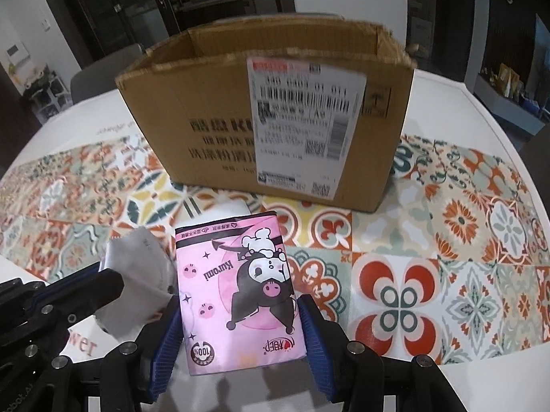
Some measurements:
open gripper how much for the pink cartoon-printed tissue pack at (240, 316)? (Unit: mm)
47mm
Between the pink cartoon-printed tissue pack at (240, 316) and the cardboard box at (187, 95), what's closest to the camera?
The pink cartoon-printed tissue pack
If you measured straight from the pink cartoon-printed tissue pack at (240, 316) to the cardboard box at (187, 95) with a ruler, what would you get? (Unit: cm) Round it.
16cm
